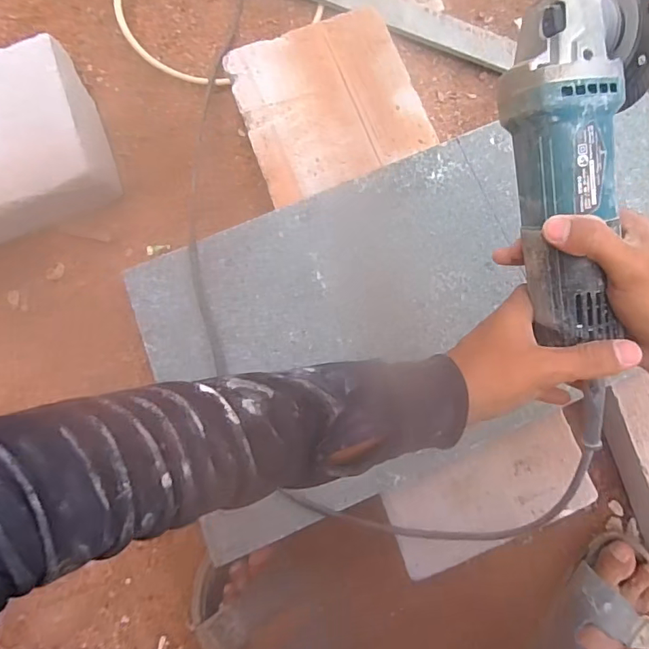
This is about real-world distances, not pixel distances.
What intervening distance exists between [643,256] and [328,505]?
360mm

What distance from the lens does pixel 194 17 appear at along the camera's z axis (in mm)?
679

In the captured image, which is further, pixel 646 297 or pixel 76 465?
pixel 646 297

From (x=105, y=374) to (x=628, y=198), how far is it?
24.97 inches

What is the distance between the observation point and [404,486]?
0.494 meters

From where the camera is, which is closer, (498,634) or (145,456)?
(145,456)

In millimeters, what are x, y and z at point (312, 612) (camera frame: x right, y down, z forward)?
(-4, 298, 575)

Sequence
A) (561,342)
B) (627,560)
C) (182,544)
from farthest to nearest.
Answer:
(182,544)
(627,560)
(561,342)

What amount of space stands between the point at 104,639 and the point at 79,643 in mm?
27

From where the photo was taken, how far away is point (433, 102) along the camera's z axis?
61.8 cm

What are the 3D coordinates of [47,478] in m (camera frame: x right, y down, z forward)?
(-0.098, 0.054, 0.214)

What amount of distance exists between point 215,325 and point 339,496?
0.676 ft

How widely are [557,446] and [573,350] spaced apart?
0.753ft

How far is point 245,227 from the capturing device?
0.535 m

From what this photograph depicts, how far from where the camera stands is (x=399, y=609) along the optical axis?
57.8 cm

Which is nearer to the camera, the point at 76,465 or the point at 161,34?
the point at 76,465

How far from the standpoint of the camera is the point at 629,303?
26.7 cm

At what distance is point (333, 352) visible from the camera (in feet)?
1.666

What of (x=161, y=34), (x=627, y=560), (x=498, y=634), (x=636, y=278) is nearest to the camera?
(x=636, y=278)

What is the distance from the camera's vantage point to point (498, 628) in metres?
0.553

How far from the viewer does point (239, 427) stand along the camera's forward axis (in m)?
0.247

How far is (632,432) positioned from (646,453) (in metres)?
0.023

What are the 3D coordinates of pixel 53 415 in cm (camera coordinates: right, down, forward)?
(-10.5, 3.4, 23.0)
